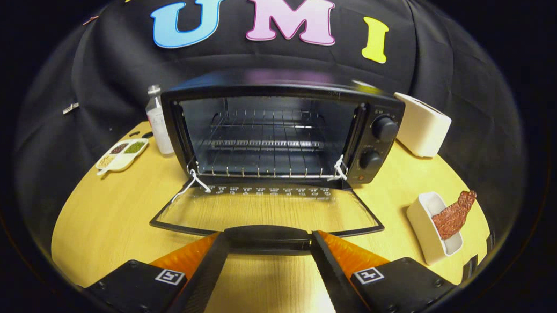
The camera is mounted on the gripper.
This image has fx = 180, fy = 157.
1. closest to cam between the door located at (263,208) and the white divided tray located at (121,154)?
The door.
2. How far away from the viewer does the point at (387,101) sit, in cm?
~19.2 centimeters.
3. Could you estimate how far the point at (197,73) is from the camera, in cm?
~55.4 centimeters.
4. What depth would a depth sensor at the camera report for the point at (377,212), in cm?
~25.8 centimeters.
